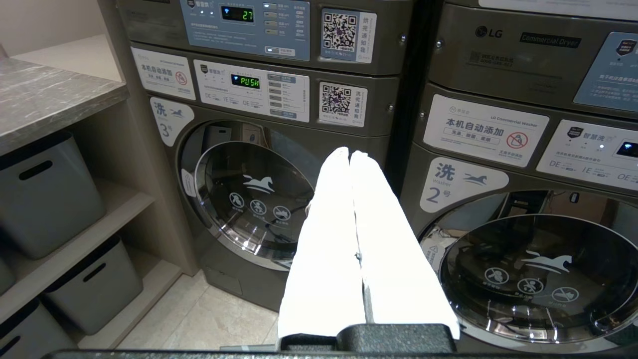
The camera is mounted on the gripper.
- Give the depth of the point at (229, 142) relative to the camera. I need it in centimetres.
- 86.5 cm
- Tell me how far into the scene the point at (383, 161) sits, measured from the camera. I need it in centimetres.
- 75.5 cm
- Measure the point at (29, 175) to the point at (383, 161), straight line. I need it in centimetres.
- 91.4 cm
- Quick one: depth of the point at (72, 220) in centimetres?
- 99.7 cm
- What depth does the camera see the point at (489, 181) at in centimetres?
- 64.7 cm
